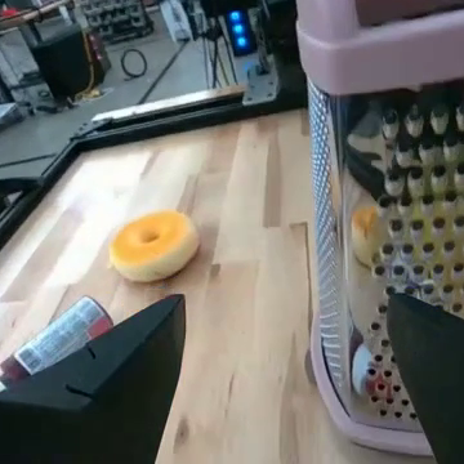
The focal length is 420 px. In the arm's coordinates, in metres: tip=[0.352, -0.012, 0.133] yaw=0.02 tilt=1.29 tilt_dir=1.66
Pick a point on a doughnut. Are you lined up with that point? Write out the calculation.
Doughnut: pixel (154, 245)
Where the gripper would land if lowered vertically: below the image
Error right in the image ≈ -0.130 m
Error up in the image ≈ 0.218 m
Image right, in the arm's axes = (cos(yaw), sin(yaw)) = (cos(0.02), sin(0.02)) = (1.000, 0.020)
Image up, in the arm's axes = (-sin(yaw), cos(yaw)) = (-0.020, 1.000)
Move = error right × image right + error up × image up = -0.130 × (1.000, 0.020) + 0.218 × (-0.020, 1.000) = (-0.134, 0.215) m
Target = tip + move = (0.352, -0.012) + (-0.134, 0.215) = (0.218, 0.203) m
Distance to move = √((-0.134)² + 0.215²) = 0.253 m
Lined up (within 0.02 m)? 0.253 ≥ 0.02, so no
